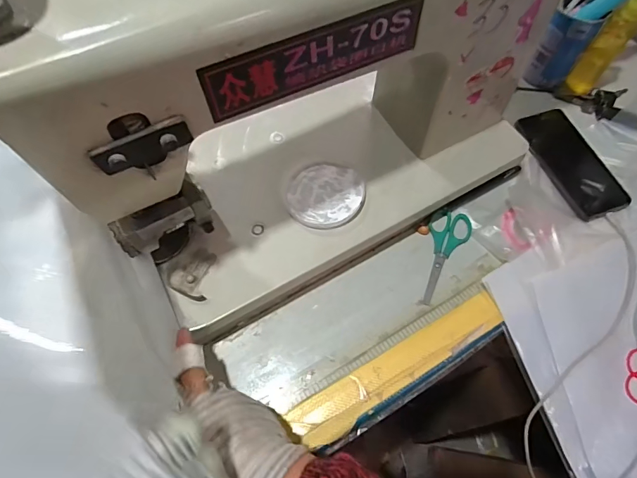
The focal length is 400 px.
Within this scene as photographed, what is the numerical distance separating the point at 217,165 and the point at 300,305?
0.19 meters

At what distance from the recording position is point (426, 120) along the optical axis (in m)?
0.42

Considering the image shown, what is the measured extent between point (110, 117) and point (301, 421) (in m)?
0.31

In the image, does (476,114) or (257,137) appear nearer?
(476,114)

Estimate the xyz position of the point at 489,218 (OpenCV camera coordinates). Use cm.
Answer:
(21.5, -2.5, 49.0)

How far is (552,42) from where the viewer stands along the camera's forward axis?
0.54 meters

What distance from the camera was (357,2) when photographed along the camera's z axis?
25.8 centimetres

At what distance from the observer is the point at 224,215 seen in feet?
1.45

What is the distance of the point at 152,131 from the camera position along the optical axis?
0.846 feet

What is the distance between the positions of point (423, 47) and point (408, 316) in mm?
270

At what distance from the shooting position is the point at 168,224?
367 mm

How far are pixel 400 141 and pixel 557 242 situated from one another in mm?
219

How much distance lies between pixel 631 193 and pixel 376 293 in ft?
1.19

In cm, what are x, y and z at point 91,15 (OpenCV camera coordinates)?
(-12.0, -11.8, 22.2)

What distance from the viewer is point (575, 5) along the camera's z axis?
531mm

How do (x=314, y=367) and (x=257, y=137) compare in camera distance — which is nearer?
(x=314, y=367)

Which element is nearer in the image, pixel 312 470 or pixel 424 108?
pixel 312 470

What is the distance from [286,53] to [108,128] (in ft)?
0.39

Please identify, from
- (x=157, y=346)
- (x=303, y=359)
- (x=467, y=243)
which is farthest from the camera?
(x=467, y=243)

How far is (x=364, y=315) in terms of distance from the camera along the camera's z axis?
0.44 meters

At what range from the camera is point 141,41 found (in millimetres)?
220

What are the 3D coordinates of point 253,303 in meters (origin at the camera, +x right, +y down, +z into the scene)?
(-0.063, 0.064, 0.400)

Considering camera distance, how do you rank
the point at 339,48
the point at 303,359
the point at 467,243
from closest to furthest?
the point at 339,48 → the point at 303,359 → the point at 467,243
